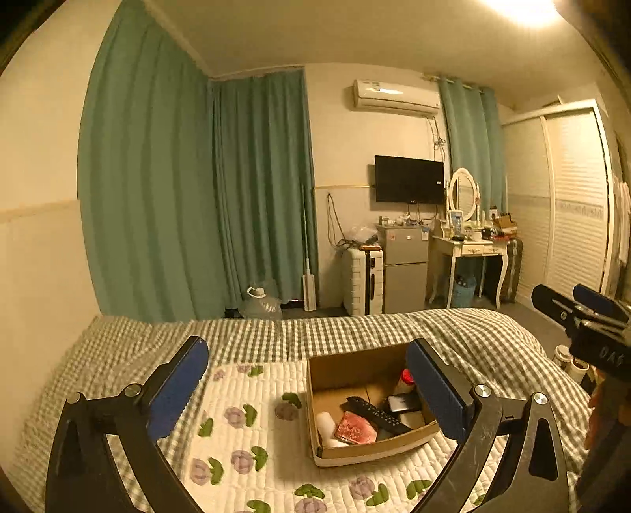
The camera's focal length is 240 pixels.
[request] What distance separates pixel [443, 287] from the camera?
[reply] about 2.15 m
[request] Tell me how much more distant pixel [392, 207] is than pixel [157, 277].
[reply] about 0.93 m
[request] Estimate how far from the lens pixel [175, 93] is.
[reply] about 1.20 m
